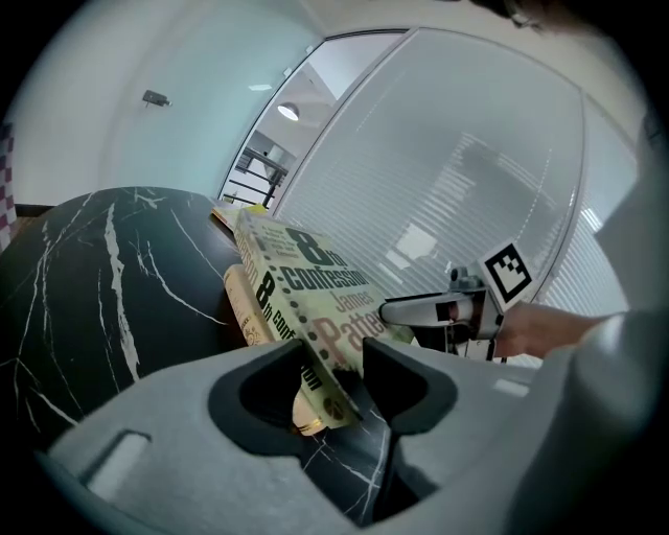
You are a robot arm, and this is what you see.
**Which is the closer of the two, the spot at <381, 232> or the spot at <317, 145>?**
the spot at <381, 232>

**I need to know: is the spot at <343, 184> nearer the camera than the spot at <416, 204> is? (yes/no)**
no

**More than 120 centimetres between the camera and the spot at <467, 250>? (yes/no)**
no

**Estimate the distance from the camera to the spot at <381, 168>. A rough figure will do. Don't use digits.**
sixty centimetres

**quick q: the spot at <364, 243> under 40 centimetres from the cam? (yes/no)**
no

